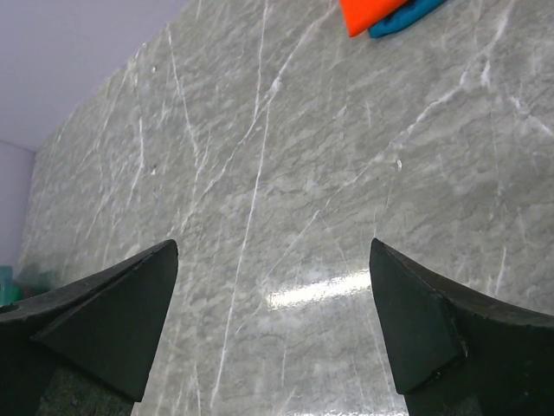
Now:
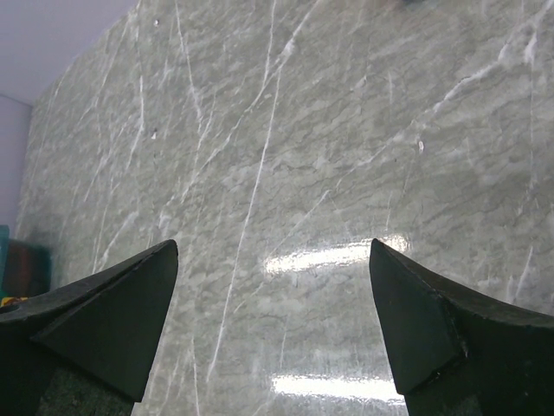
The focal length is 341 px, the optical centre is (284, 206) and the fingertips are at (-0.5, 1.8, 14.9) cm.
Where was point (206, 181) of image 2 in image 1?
[204, 210]
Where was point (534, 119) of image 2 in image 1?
[495, 133]
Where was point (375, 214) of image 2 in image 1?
[362, 229]
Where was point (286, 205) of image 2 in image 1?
[280, 227]
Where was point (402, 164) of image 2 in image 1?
[384, 181]
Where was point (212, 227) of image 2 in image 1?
[211, 253]
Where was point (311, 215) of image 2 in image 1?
[303, 234]
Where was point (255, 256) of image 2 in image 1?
[253, 278]
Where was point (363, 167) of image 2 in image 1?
[349, 187]
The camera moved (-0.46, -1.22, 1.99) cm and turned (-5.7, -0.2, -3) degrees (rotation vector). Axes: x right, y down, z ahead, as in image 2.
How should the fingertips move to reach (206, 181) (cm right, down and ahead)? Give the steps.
In image 1: (204, 210)
Lens distortion: small
Without the rotation = (204, 210) rotated by (5.7, 0.2, 3) degrees = (206, 172)
Shift in y = 172 - 181 = -9 px, too small to triangulate
Depth ~ 39.4 cm
Right of the camera = (x - centre x) * depth / focal length = (206 - 284) * 39.4 / 341 = -9.0 cm
Down from the camera = (y - centre y) * depth / focal length = (181 - 206) * 39.4 / 341 = -2.9 cm
From the fingertips = (right, down, depth) - fingertips = (-9.0, -2.9, 39.4) - (-0.5, 1.8, 14.9) = (-8.5, -4.7, 24.5) cm
Between the fingers? no
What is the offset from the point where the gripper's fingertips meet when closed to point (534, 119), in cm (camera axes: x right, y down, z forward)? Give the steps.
In image 1: (495, 133)
Lens distortion: small
Without the rotation = (495, 133) rotated by (5.7, 0.2, 3) degrees = (507, 108)
Shift in x = 507 - 534 = -27 px
Pixels from centre = 507 - 284 = 223 px
Depth = (focal length * move right - pixels from centre * move ahead) / shift = (341 * (-0.46) - 223 * 1.99) / (-27) = (-156.86 - 443.77) / (-27) = -600.63 / (-27) = 22.2 cm
Right of the camera ~ 16.5 cm
Down from the camera ~ -5.8 cm
From the fingertips = (right, down, depth) - fingertips = (16.5, -5.8, 22.2) - (-0.5, 1.8, 14.9) = (17.0, -7.6, 7.3) cm
Between the fingers? no
